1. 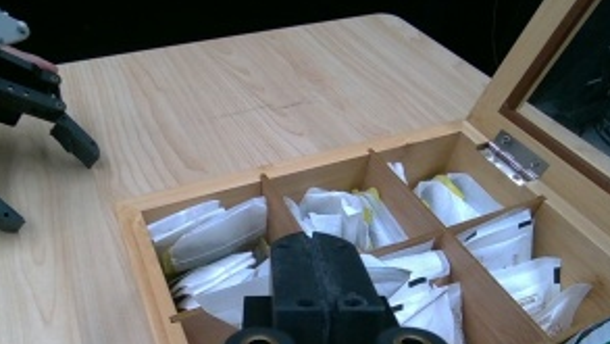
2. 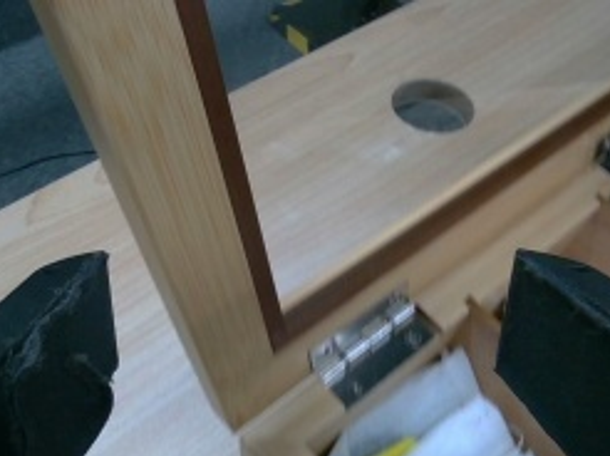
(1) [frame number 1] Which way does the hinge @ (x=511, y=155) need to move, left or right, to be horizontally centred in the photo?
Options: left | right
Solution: left
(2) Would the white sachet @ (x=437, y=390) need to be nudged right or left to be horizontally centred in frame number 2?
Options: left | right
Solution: left
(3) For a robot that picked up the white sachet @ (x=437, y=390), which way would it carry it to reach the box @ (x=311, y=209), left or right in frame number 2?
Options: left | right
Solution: left
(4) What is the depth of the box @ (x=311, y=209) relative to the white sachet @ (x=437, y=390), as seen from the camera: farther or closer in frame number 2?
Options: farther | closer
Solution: farther
